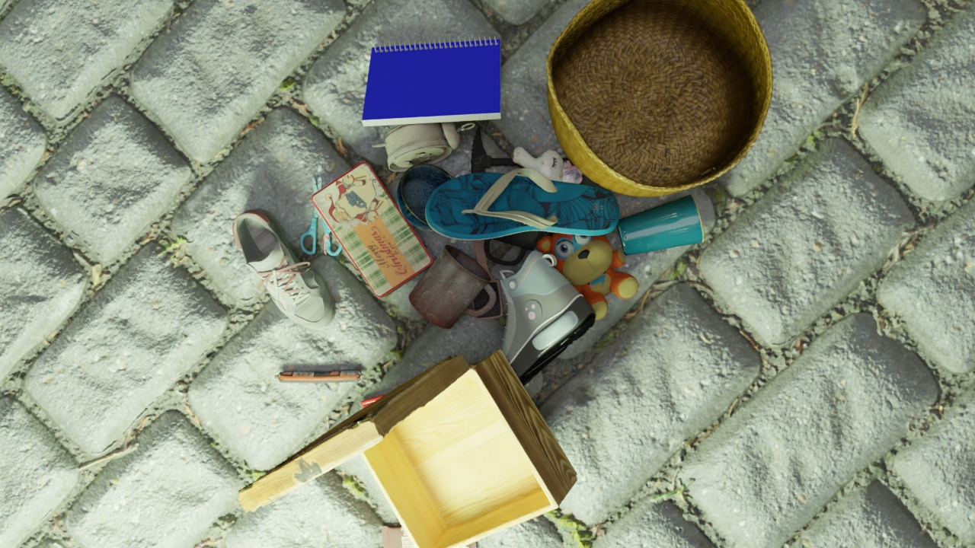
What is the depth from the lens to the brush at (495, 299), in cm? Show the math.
Opposite edges: (487, 240), (484, 318)
Actual size parallel to the image plane: about 12.8 cm
Size in pixels = sqrt((487 - 484)^2 + (318 - 240)^2) = 78 px
Focal length: about 700 px
Depth = focal length * actual size / size in pixels = 700 * 12.8 / 78 = 114.9 cm
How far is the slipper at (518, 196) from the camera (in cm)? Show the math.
Opposite edges: (424, 210), (619, 204)
Actual size parallel to the image plane: about 29.0 cm
Size in pixels = sqrt((619 - 424)^2 + (210 - 204)^2) = 195 px
Depth = focal length * actual size / size in pixels = 700 * 29.0 / 195 = 104.1 cm
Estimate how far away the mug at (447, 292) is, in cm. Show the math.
Opposite edges: (476, 261), (429, 322)
Actual size parallel to the image plane: about 12.3 cm
Size in pixels = sqrt((476 - 429)^2 + (322 - 261)^2) = 77 px
Depth = focal length * actual size / size in pixels = 700 * 12.3 / 77 = 111.8 cm
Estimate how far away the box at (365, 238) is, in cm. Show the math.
Opposite edges: (337, 179), (407, 281)
Actual size parallel to the image plane: about 20.3 cm
Size in pixels = sqrt((407 - 337)^2 + (281 - 179)^2) = 124 px
Depth = focal length * actual size / size in pixels = 700 * 20.3 / 124 = 114.6 cm
